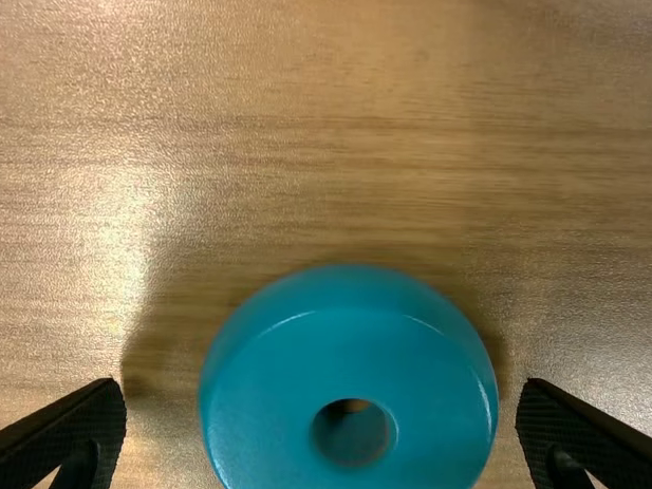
Input: The spot at <472, 369> is how far from the camera?
(a) 4.5 inches
(b) 3.0 inches
Output: (b)
Input: Estimate depth: the spot at <608, 113>.
(a) 3.3 inches
(b) 1.9 inches
Output: (a)
Input: depth of the spot at <122, 53>
(a) 1.7 inches
(b) 3.1 inches
(c) 5.8 inches
Output: (b)
Input: How much distance lies between the spot at <579, 372> and the spot at <622, 371>, point to point? (in inches)
Output: 0.4 inches
Input: How far away from the viewer does the spot at <196, 177> sit?
(a) 2.3 inches
(b) 1.1 inches
(c) 3.4 inches
(d) 1.6 inches
Output: (c)
Input: Estimate the distance from the camera to the spot at <579, 372>.
(a) 18.9 inches
(b) 8.6 inches
(c) 3.9 inches
(d) 41.3 inches
Output: (c)
Input: How far back from the lens is the spot at <416, 51>?
(a) 2.1 inches
(b) 1.3 inches
(c) 3.2 inches
Output: (c)
Input: In this picture, how far from the camera is the spot at <622, 371>?
(a) 4.0 inches
(b) 2.0 inches
Output: (a)
